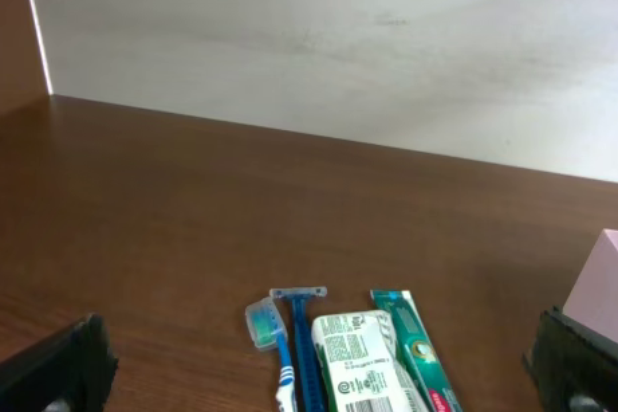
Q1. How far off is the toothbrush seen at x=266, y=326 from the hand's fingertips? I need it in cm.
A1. 23.1 cm, roughly.

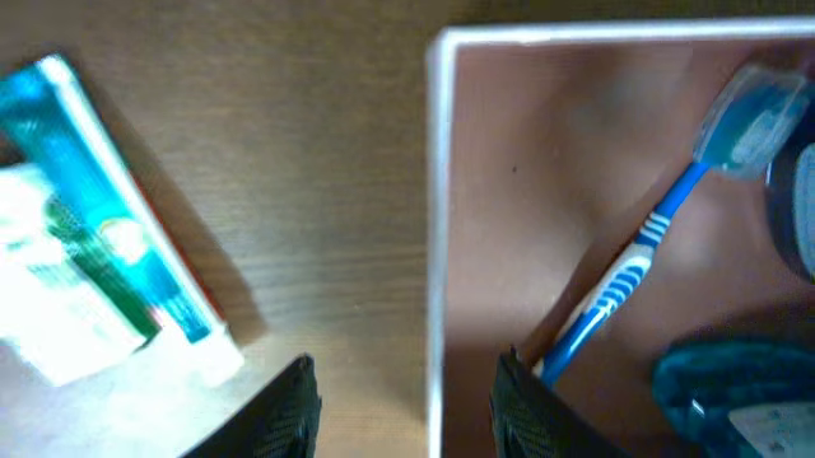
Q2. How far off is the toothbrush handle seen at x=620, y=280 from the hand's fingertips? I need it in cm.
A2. 13.1 cm, roughly.

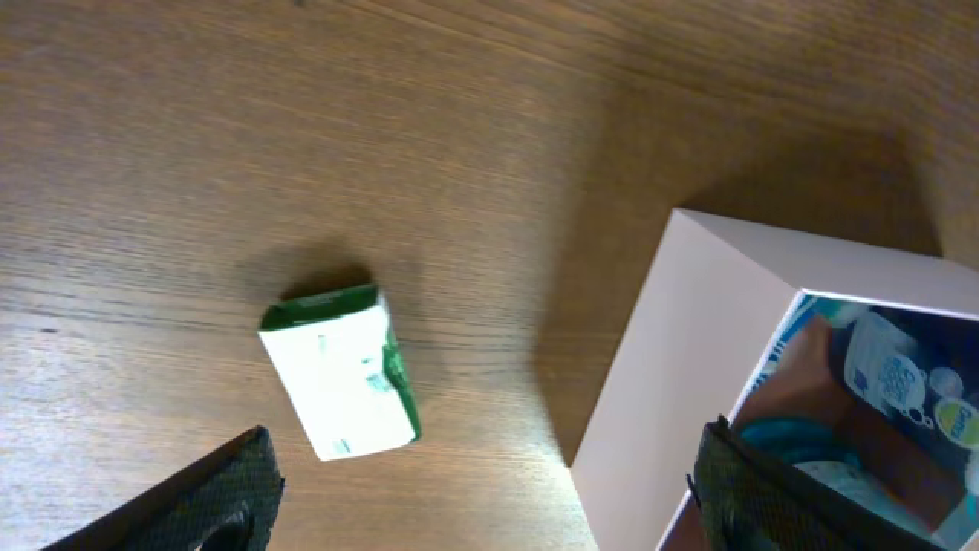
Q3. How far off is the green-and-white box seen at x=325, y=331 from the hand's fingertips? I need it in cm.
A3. 15.3 cm, roughly.

